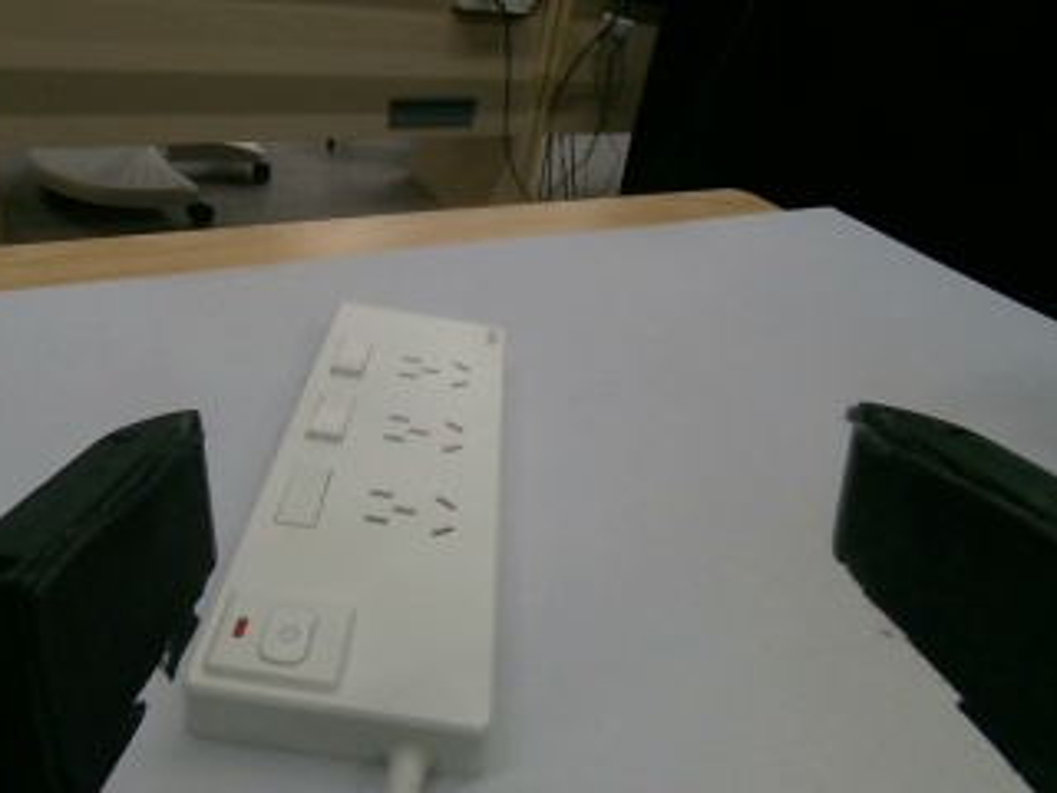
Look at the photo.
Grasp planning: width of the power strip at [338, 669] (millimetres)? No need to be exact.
Approximately 83 millimetres
